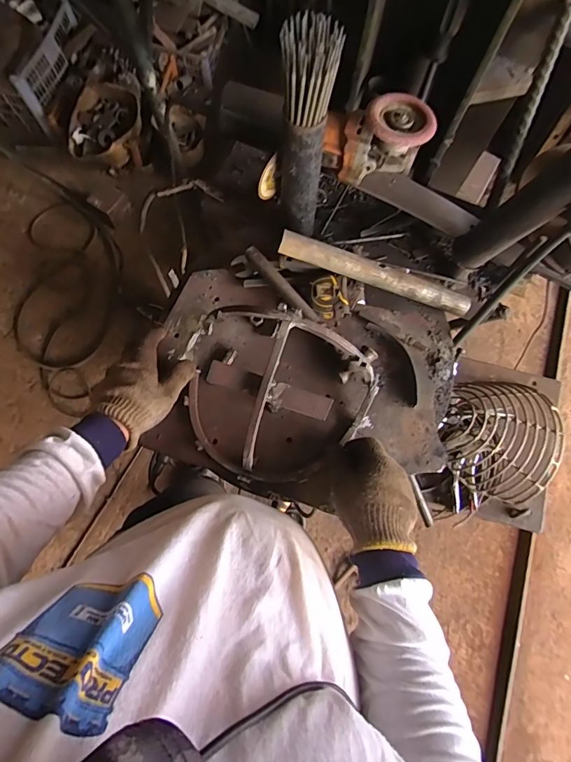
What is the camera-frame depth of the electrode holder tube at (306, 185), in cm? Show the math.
Edge pixels: (320, 122), (307, 236)
Physical span across the view ≈ 15.3 cm
Apparent span = √((320 - 307)² + (236 - 122)²) = 115 px
Focal length ≈ 420 px
Distance = focal length × physical span / apparent span = 420 × 15.3 / 115 = 55.9 cm
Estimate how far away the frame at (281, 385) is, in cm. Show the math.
Edge pixels: (187, 392), (376, 392)
Physical span across the view ≈ 23.4 cm
Apparent span = 376 - 187 = 189 px
Distance = focal length × physical span / apparent span = 420 × 23.4 / 189 = 52.0 cm
